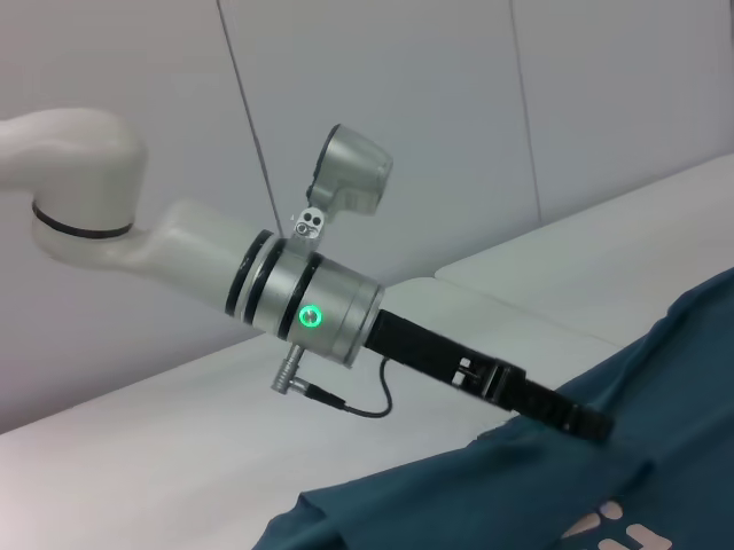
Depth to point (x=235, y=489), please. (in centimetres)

In this image, the depth of point (x=235, y=489) is roughly 56.0 centimetres.

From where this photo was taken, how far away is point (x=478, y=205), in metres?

Along the camera's viewing axis, point (x=478, y=205) is 0.989 metres out.

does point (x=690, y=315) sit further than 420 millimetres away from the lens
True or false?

True.

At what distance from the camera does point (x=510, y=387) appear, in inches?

Point (x=510, y=387) lies at roughly 17.1 inches from the camera.

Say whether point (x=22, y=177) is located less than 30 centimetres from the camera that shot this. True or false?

False.

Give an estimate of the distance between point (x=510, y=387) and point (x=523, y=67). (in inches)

The distance from point (x=510, y=387) to point (x=523, y=67) is 25.4 inches.

